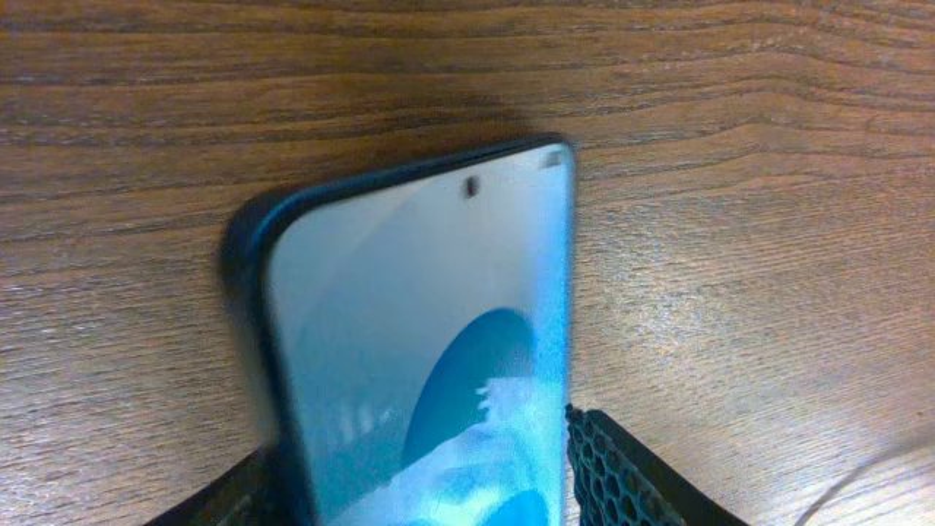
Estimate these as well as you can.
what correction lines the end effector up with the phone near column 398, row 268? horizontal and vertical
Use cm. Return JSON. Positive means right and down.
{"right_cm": -1.1, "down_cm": -3.6}
